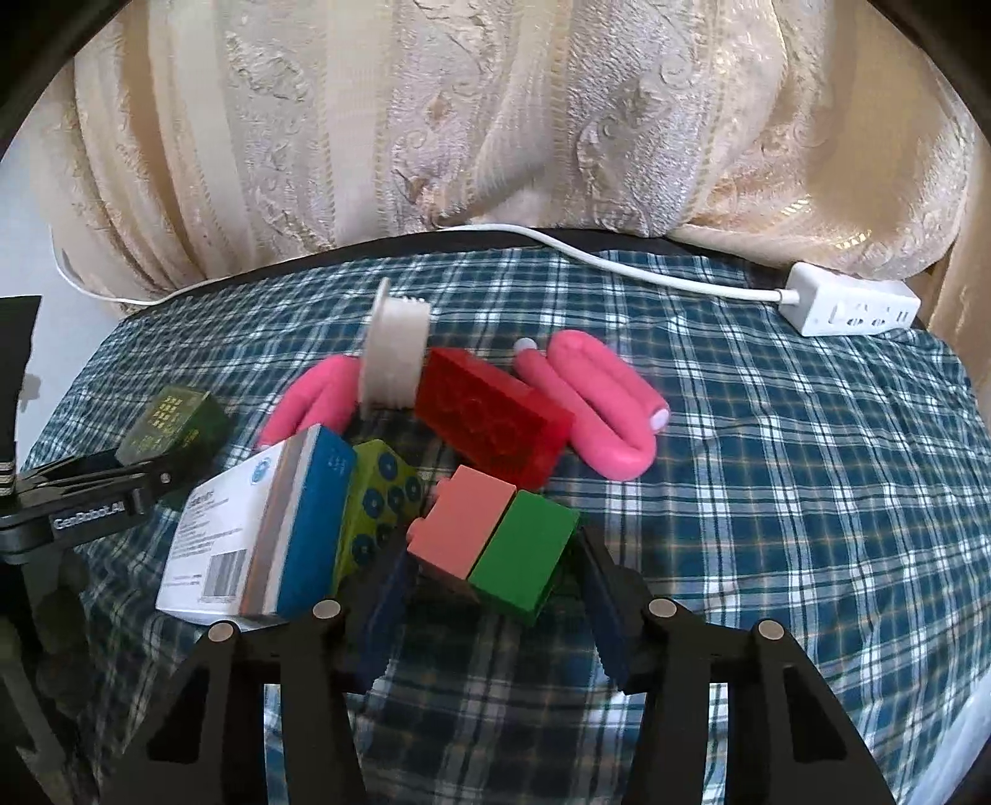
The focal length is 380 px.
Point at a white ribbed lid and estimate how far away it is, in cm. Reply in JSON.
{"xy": [394, 353], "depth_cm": 14.4}
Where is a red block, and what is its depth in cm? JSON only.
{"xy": [490, 422], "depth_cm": 13.9}
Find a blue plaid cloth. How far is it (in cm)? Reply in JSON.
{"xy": [775, 465], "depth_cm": 13.9}
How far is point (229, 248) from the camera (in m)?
0.34
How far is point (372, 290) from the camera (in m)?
0.27
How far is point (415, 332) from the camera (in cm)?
14.6
